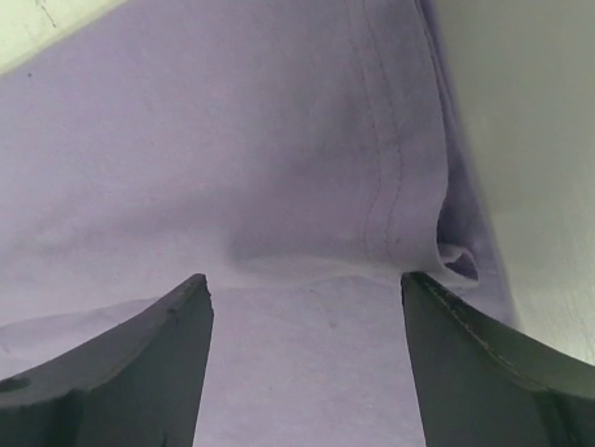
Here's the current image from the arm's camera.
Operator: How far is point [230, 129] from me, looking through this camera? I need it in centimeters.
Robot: 16.5 centimeters.
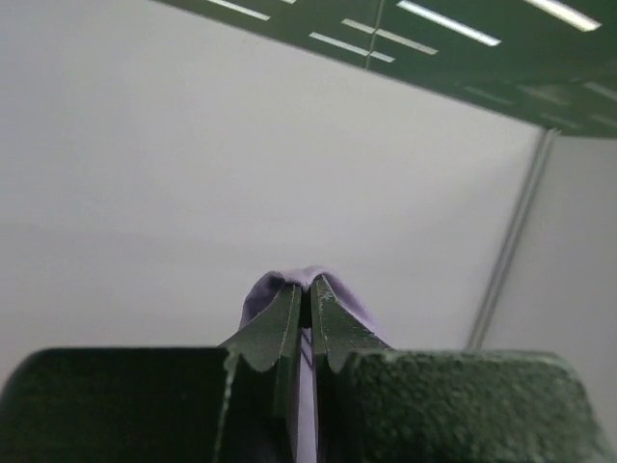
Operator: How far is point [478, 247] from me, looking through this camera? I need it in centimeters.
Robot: 92.5 centimeters.
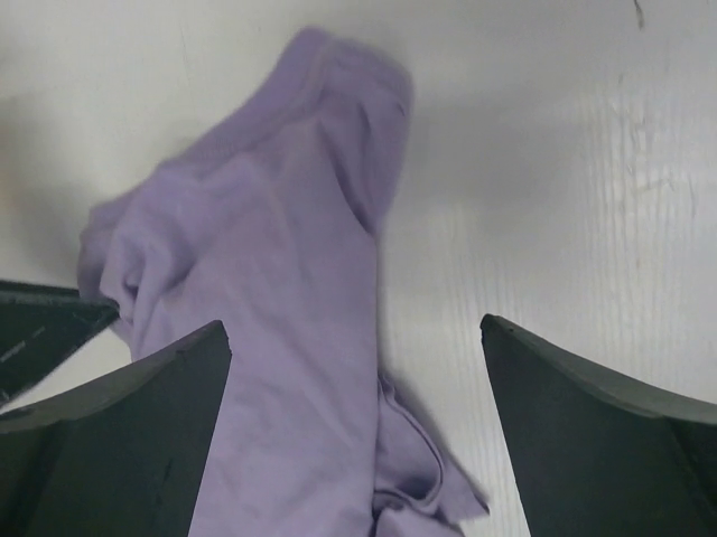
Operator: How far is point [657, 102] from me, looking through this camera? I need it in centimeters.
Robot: 18.2 centimeters.
